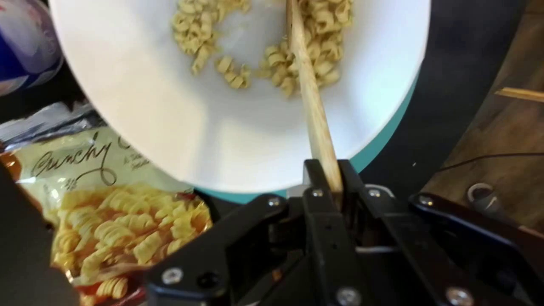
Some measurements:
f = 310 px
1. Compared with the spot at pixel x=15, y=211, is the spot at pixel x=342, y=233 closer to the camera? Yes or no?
yes
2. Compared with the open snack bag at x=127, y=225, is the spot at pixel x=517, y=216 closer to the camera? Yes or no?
no
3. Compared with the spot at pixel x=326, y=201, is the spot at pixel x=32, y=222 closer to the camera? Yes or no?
no
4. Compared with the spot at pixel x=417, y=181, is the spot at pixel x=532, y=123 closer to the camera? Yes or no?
no
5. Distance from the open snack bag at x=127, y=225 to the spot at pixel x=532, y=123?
approximately 168.7 centimeters
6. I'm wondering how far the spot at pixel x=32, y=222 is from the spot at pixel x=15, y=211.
approximately 2.5 centimeters
